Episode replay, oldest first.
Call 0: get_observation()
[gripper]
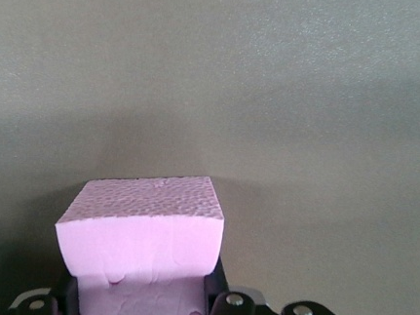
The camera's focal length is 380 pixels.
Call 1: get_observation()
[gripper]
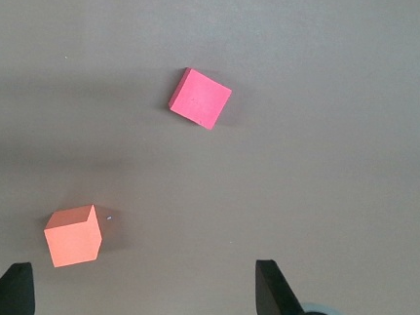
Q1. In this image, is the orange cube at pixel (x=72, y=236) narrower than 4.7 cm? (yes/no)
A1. no

